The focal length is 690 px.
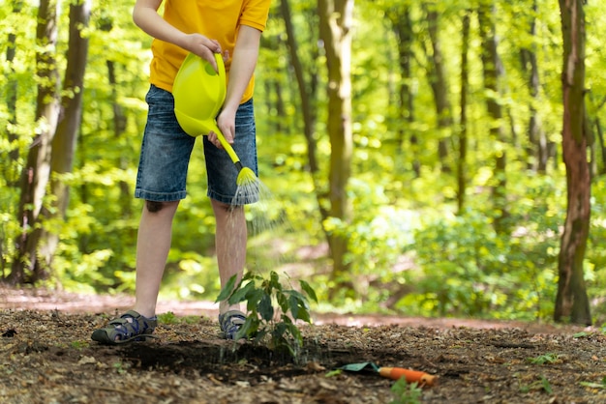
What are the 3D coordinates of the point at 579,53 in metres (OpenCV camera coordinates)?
(2.26, -1.22, 5.64)

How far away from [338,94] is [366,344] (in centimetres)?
694

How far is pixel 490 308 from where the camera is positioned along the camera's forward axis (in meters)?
8.66

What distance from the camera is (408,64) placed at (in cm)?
1714

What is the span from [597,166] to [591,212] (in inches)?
166

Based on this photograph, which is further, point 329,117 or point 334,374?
point 329,117

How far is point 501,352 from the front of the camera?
117 inches

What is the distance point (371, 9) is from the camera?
1396 centimetres

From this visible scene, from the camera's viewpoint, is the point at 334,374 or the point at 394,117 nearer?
the point at 334,374

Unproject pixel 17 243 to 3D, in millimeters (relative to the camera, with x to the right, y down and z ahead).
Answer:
(-2899, 418, 7008)

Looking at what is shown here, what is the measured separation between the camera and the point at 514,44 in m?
11.4

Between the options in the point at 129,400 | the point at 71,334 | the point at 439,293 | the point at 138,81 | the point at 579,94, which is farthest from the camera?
the point at 138,81

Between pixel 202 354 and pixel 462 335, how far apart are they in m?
1.47

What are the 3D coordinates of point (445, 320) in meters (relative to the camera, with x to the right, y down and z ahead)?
(1.24, 1.03, 6.00)

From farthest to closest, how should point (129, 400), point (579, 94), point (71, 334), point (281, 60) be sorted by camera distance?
point (281, 60), point (579, 94), point (71, 334), point (129, 400)

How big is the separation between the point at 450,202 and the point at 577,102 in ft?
31.9

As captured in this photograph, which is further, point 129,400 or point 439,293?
point 439,293

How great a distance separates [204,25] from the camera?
297 centimetres

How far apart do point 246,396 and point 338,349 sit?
0.77 metres

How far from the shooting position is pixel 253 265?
2.93m

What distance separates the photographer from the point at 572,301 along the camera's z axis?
5875 mm

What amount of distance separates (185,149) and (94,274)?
27.2ft

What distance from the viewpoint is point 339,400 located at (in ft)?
6.86
